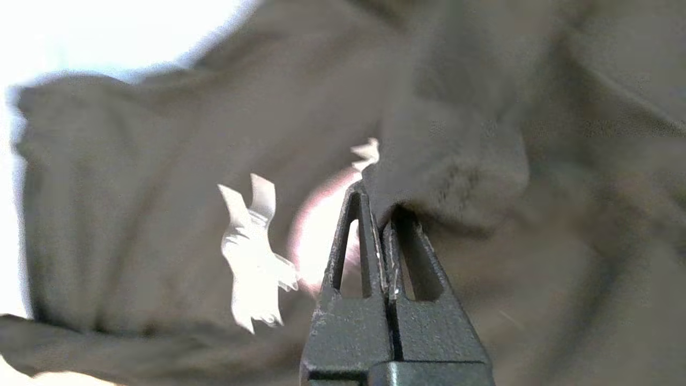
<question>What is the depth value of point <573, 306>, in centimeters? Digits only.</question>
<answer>17.6</answer>
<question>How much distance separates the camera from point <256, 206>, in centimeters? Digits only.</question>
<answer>26.1</answer>
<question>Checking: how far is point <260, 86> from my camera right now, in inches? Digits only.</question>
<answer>10.1</answer>
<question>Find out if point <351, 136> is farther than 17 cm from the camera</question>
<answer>Yes.</answer>
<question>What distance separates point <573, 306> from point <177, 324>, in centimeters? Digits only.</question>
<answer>28.8</answer>
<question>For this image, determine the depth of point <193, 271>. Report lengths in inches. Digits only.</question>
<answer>11.2</answer>
